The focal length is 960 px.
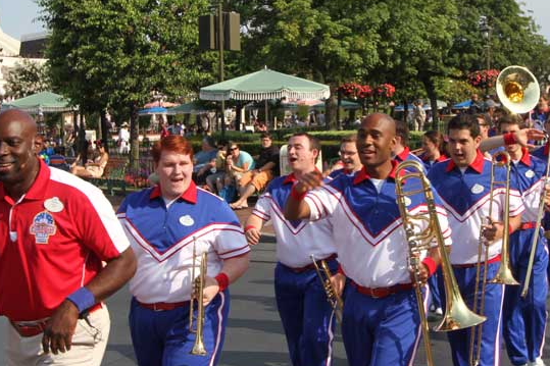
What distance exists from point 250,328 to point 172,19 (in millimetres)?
19563

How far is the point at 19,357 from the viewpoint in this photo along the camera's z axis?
157 inches

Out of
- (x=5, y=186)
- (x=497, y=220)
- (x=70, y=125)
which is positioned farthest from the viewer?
(x=70, y=125)

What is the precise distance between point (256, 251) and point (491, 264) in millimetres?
8222

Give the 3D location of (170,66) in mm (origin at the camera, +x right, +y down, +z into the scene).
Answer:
(-2911, -3259, 26901)

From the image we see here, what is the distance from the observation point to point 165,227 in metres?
4.67

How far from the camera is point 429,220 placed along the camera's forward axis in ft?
14.6

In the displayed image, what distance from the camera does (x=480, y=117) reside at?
21.6 feet

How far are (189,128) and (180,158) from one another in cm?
4032

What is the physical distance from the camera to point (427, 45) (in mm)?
33120

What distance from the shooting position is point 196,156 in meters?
15.9

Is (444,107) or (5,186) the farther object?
(444,107)

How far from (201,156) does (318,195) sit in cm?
1039

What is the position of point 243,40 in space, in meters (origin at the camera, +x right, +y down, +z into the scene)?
(-1.01, -4.58, 30.66)

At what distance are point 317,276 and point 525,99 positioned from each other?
382cm

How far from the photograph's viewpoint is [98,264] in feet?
13.4

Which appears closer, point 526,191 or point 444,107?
point 526,191

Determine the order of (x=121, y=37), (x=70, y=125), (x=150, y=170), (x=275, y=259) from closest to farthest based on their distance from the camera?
(x=275, y=259) < (x=150, y=170) < (x=121, y=37) < (x=70, y=125)

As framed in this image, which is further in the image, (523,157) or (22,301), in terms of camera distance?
(523,157)

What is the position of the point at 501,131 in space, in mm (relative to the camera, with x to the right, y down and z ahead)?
(1769, -406, 7432)

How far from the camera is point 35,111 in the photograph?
35164 mm

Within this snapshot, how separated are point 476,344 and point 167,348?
66.1 inches

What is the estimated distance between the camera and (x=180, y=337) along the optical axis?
15.0ft
